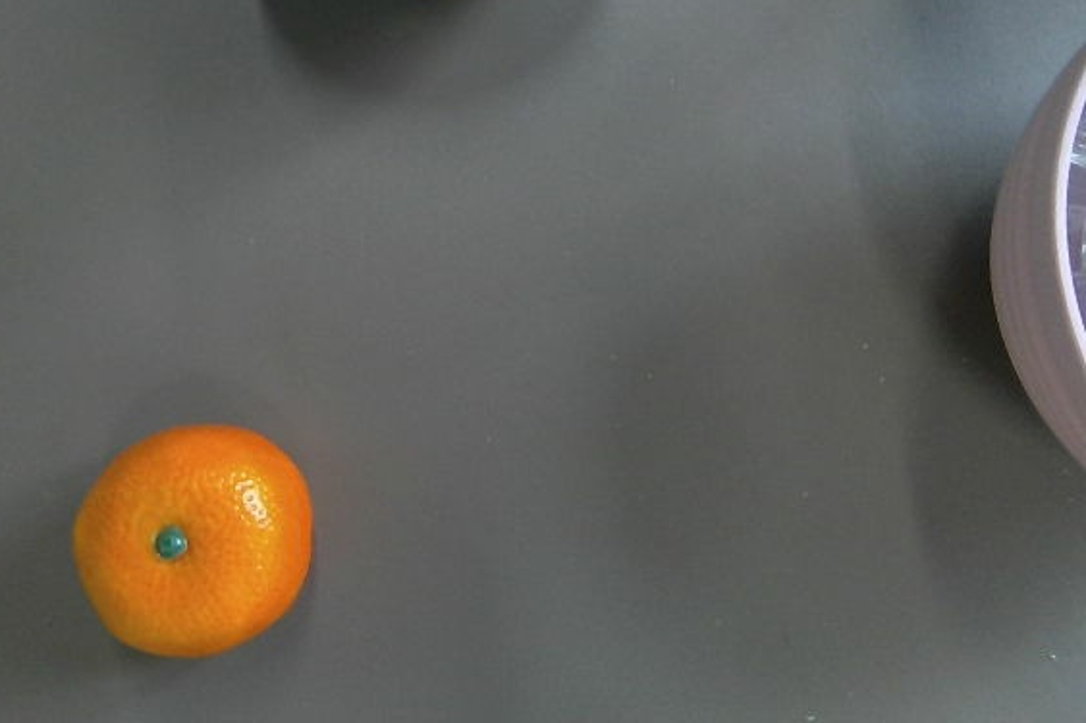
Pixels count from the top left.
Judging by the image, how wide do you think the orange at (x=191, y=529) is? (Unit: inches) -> 2.8 in
